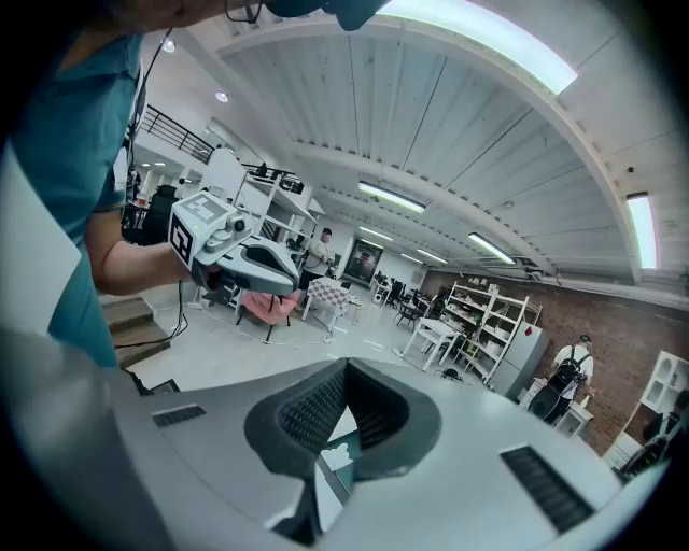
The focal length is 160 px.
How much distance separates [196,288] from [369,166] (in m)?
3.757

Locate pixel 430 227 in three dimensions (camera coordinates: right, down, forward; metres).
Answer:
(2.604, -1.494, 4.663)

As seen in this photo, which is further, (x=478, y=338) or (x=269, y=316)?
(x=478, y=338)

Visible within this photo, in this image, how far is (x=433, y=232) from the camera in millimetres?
4942

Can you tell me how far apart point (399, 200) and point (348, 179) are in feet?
5.424

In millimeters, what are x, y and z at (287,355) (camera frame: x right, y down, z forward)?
(-807, 1106, 2040)

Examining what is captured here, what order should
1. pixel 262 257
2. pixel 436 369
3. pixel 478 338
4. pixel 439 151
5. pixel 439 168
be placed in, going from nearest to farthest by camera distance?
pixel 262 257 → pixel 439 151 → pixel 439 168 → pixel 436 369 → pixel 478 338

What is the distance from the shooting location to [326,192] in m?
5.177

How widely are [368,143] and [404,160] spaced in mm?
660

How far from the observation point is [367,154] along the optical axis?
2.557 metres

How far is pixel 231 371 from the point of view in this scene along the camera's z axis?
139.0 centimetres

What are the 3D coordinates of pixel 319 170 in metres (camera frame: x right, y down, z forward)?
(-0.721, -2.758, 3.826)

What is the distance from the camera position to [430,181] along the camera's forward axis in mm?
2569

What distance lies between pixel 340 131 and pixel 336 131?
8.1 cm

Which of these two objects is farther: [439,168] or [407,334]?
[407,334]

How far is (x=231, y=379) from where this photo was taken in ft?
4.264

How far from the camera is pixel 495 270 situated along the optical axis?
4341mm

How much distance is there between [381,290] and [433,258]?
244.6 cm

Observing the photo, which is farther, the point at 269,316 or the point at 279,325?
the point at 279,325

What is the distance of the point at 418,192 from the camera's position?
2.736 meters

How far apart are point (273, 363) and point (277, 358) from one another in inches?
3.54

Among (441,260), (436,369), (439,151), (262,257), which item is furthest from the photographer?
(441,260)

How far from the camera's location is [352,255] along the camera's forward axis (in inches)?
261.25
